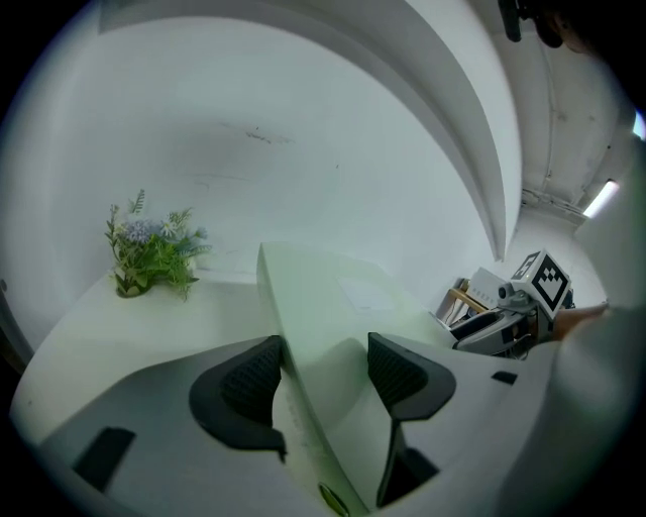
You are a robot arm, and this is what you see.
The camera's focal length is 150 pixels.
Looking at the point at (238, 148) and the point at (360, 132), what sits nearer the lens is the point at (238, 148).
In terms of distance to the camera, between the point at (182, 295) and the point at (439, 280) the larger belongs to the point at (439, 280).
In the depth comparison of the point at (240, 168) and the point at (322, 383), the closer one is the point at (322, 383).
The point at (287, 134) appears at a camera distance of 25 centimeters.
